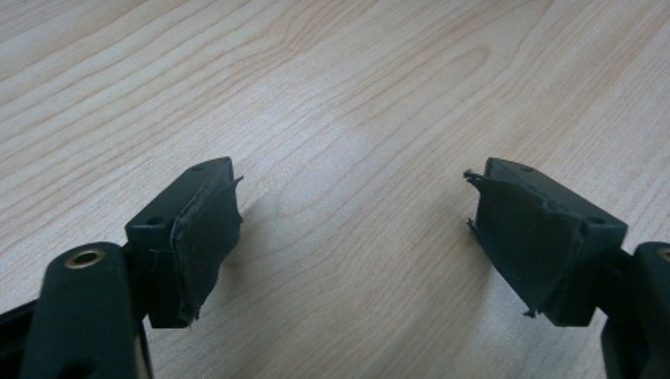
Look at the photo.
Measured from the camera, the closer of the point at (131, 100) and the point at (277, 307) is the point at (277, 307).
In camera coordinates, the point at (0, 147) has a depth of 0.117 metres.
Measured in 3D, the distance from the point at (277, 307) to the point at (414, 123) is 0.081 metres.
